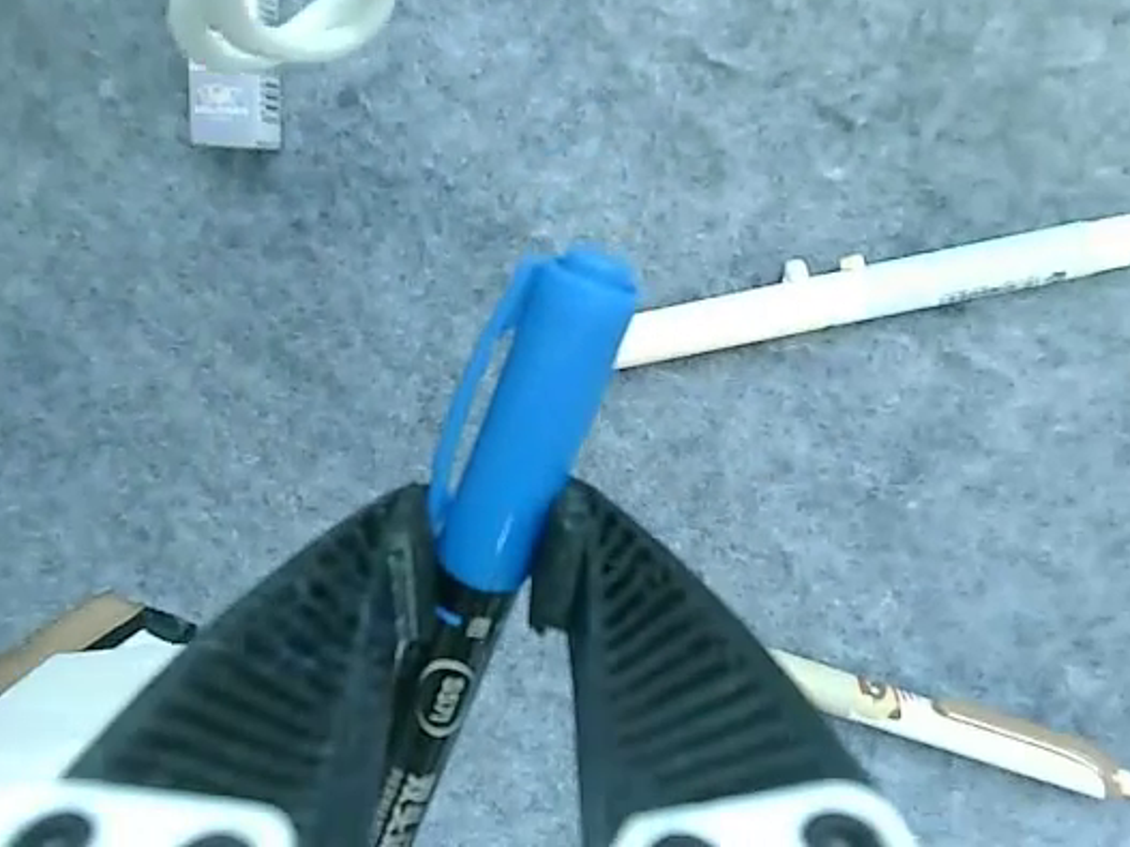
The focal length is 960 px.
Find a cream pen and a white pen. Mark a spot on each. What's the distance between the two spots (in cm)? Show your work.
Cream pen: at (942, 719), depth ≈ 22.9 cm
White pen: at (899, 286), depth ≈ 21.1 cm
Offset across the image ≈ 10.3 cm
Depth offset = 22.9 − 21.1 = 1.8 cm
Straight-line distance = √(offset across the image² + depth offset²) = √(10.3² + 1.8²) = 10.5 cm
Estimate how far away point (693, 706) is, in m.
0.09
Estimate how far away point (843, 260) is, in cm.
21.4
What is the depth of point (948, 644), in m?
0.23
